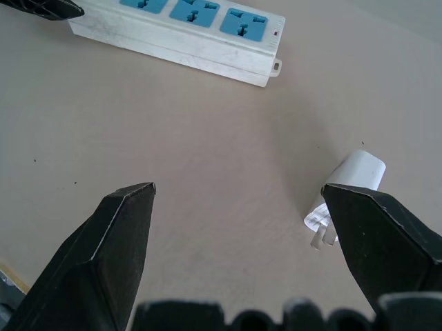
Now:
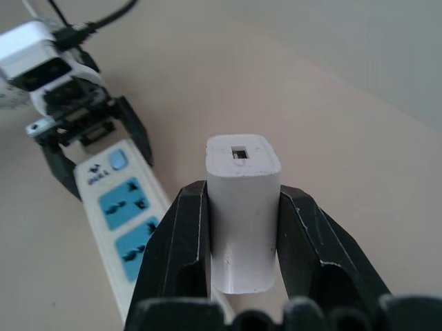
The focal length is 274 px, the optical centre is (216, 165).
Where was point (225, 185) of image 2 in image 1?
moved
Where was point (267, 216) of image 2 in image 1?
moved
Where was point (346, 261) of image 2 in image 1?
on the gripper
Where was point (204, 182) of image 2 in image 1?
on the gripper
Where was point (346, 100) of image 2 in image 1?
out of view
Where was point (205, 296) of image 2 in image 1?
on the gripper
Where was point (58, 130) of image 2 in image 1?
out of view
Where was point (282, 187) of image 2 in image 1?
on the gripper
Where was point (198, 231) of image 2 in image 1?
on the gripper
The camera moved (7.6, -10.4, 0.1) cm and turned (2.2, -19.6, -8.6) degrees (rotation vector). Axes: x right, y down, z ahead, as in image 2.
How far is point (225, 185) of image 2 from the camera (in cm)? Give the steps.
Same point in image 1: it moved, so can't triangulate
Depth by eye: about 7.9 cm
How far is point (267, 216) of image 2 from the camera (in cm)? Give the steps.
Same point in image 1: it moved, so can't triangulate
Depth by eye: about 8.3 cm
